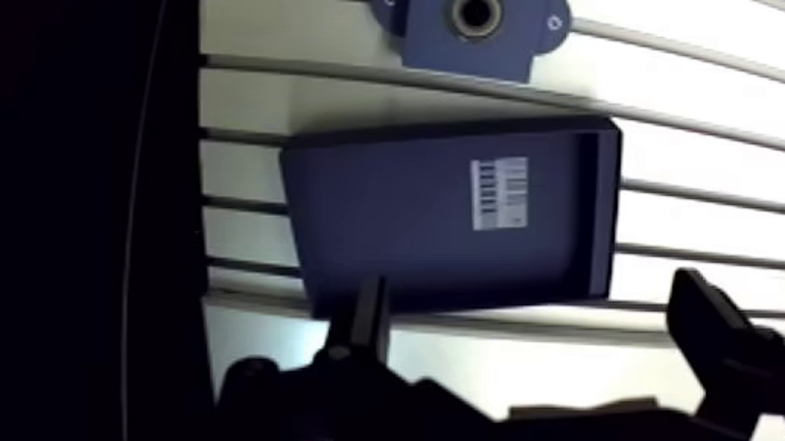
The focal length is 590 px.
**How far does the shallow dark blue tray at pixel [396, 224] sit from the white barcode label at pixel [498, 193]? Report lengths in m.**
Best guess: 0.071 m.

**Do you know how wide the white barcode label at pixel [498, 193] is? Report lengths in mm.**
Best guess: 37 mm.

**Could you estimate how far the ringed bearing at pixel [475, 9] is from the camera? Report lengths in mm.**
Maybe 312 mm.

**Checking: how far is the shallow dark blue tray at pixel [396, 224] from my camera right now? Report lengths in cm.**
39.4 cm.

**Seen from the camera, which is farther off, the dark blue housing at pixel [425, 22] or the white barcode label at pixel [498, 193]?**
Probably the white barcode label.

